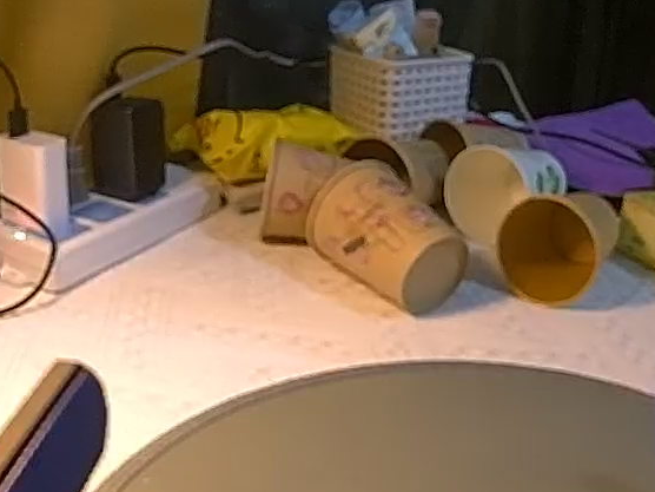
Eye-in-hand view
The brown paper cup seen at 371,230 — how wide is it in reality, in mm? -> 58
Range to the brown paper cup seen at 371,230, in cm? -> 42.6
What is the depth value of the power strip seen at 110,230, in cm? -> 44.6
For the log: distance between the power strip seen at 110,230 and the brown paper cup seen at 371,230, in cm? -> 17.1
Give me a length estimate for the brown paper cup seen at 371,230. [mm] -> 102
